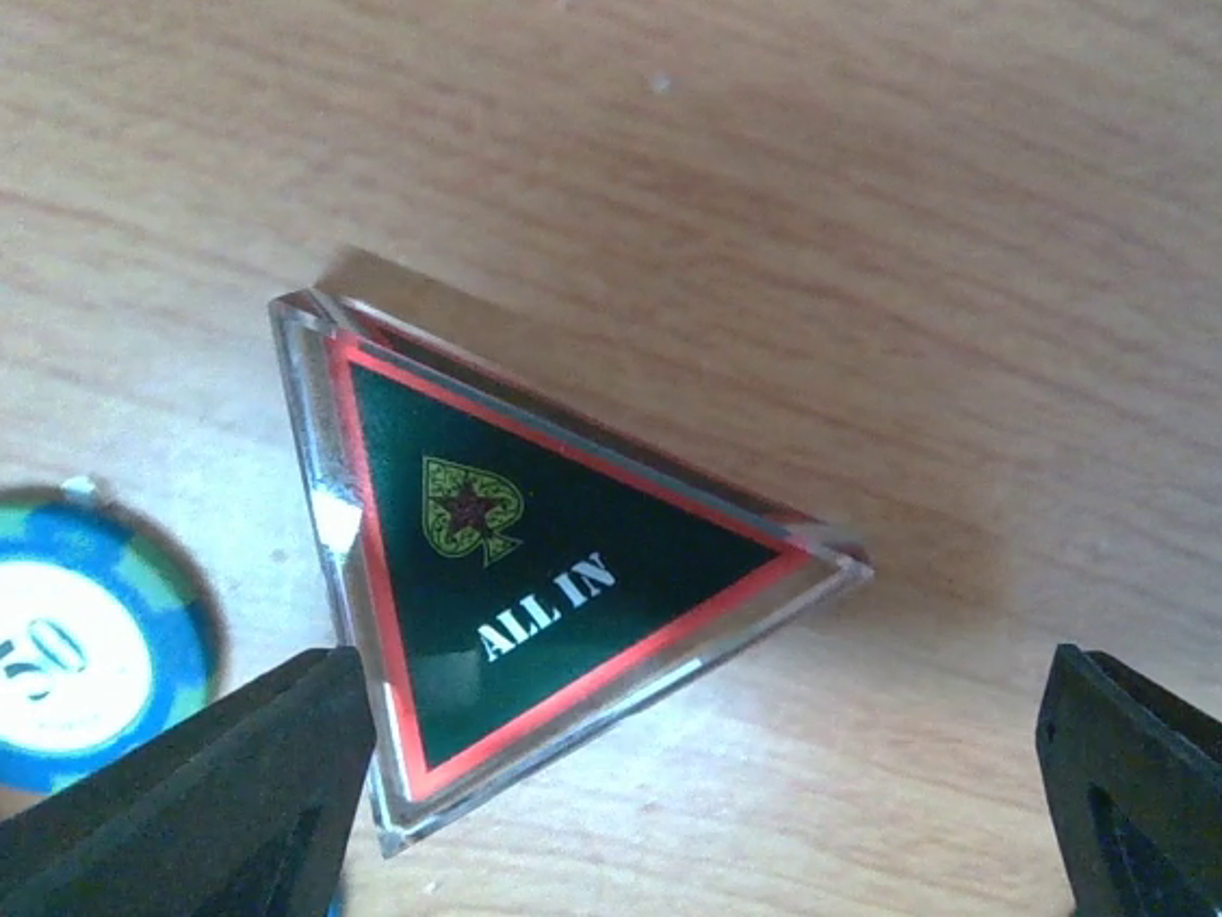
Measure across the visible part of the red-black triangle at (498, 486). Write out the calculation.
True span: about 5.4 cm
Endpoints: (404, 323), (630, 713)
Apparent span = sqrt((630 - 404)^2 + (713 - 323)^2) = 451 px
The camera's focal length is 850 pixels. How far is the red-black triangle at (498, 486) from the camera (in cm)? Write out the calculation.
Distance = focal length * true span / apparent span = 850 * 5.4 / 451 = 10.2 cm
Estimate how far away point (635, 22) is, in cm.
8.8
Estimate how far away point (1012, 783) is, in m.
0.11
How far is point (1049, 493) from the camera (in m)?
0.10
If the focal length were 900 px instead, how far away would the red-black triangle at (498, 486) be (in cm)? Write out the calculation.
Distance = focal length * true span / apparent span = 900 * 5.4 / 451 = 10.8 cm
